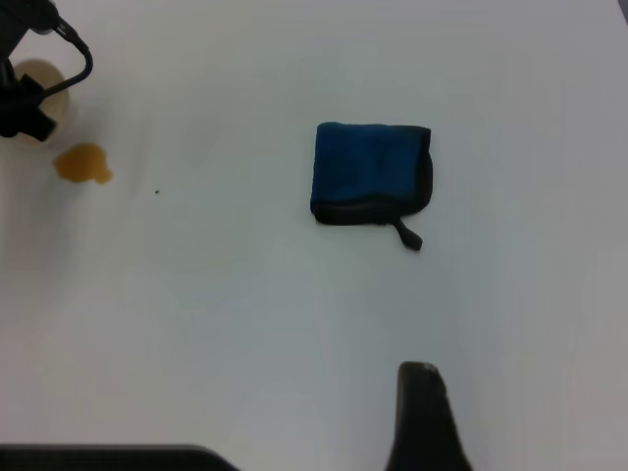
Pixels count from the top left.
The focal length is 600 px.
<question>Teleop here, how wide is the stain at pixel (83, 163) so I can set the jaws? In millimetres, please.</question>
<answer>55 mm</answer>
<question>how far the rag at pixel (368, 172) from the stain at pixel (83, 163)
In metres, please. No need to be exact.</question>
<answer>0.29 m</answer>
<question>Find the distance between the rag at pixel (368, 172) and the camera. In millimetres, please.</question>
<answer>567 mm</answer>
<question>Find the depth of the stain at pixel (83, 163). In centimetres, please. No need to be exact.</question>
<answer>62 cm</answer>
